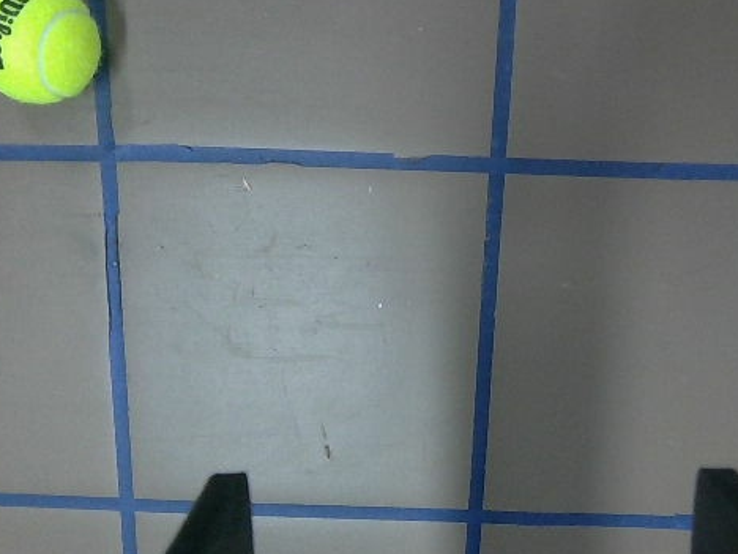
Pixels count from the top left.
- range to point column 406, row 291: 468 millimeters.
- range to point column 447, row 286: 465 millimeters.
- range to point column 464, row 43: 436 millimeters.
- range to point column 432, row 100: 444 millimeters.
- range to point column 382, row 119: 448 millimeters.
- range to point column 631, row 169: 443 millimeters.
